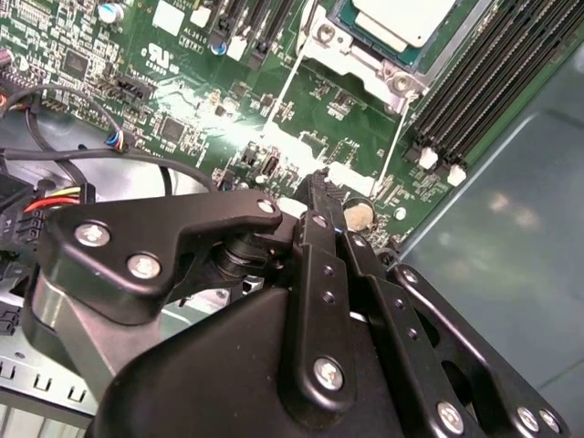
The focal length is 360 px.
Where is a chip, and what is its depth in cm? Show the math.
Pixel: (76, 64)
Opposite edges: (64, 61), (87, 68)
Size in pixels = √((87 − 64)² + (68 − 61)²) = 24 px
True size ≈ 1.2 cm
Depth = focal length × true size ÷ size in pixels = 360 × 1.2 ÷ 24 = 18.0 cm
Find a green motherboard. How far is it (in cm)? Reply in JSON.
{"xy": [202, 107], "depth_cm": 20.0}
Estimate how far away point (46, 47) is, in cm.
18.6
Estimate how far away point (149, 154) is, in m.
0.210
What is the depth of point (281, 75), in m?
0.191
